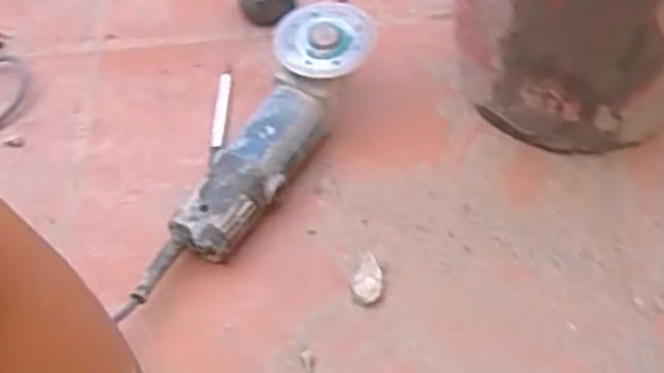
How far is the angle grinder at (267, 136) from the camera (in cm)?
73.1
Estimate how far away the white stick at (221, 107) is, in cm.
79.7
